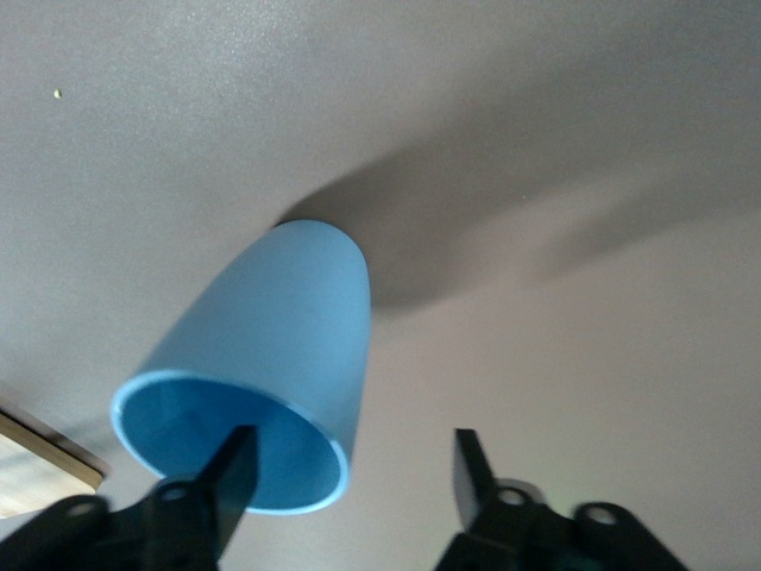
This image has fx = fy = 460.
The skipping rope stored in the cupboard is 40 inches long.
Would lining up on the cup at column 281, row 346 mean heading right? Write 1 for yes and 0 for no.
0
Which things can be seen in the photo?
A blue cup, two black gripper fingers, the corner of a pale wooden object and a tiny pale speck are in view.
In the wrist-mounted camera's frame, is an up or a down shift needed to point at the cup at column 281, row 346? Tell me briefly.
Up from the camera's view.
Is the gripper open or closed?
Open
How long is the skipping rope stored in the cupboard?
40 inches
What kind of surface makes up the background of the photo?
A plain, smooth grey surface
